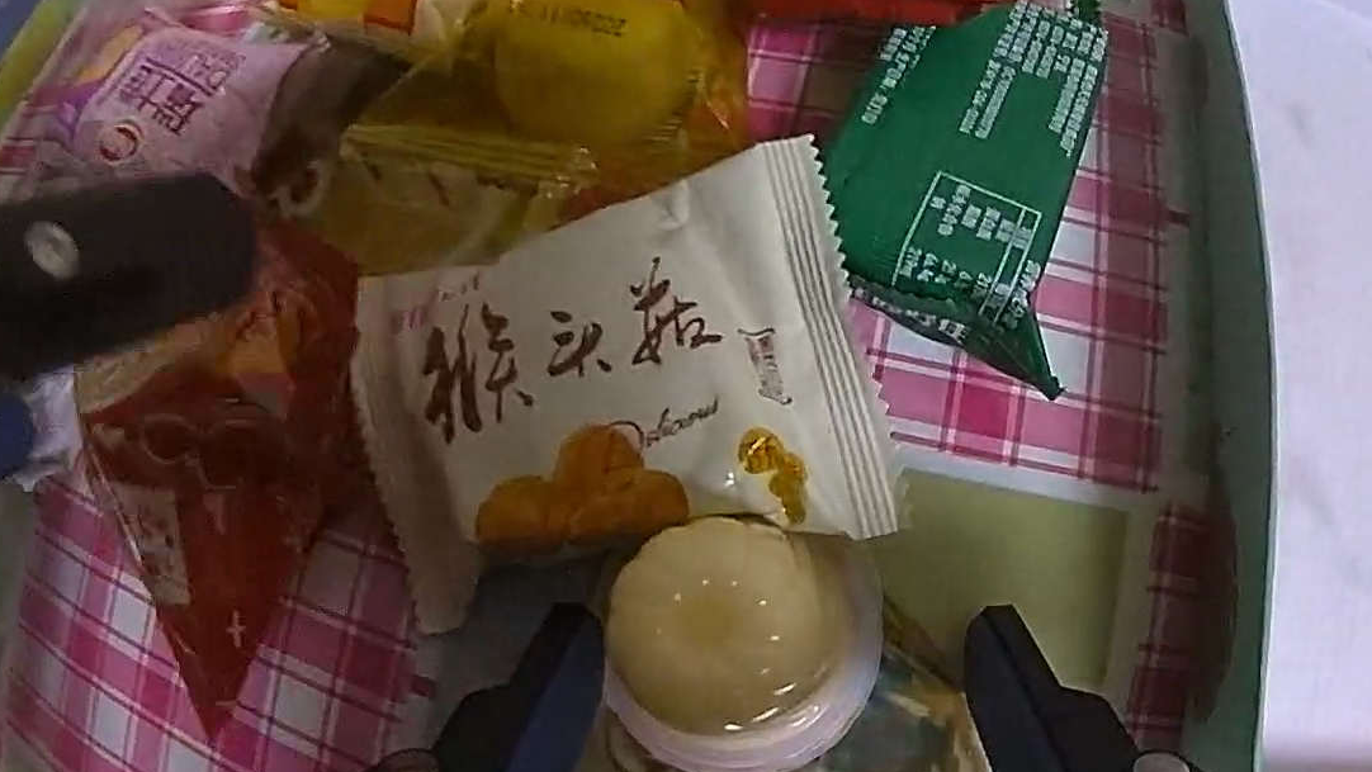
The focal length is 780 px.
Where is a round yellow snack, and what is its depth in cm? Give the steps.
Location: (724, 621)
Endpoints: (641, 707), (802, 547)
Size in the image = √((802 − 641)² + (707 − 547)²) = 227 px
True size ≈ 2.9 cm
Depth = focal length × true size / size in the image = 780 × 2.9 / 227 = 10.0 cm
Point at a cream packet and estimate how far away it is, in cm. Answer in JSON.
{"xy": [653, 364], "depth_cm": 11.4}
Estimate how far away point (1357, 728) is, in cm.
11.4
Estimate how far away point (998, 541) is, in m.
0.129
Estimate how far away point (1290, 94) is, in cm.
15.5
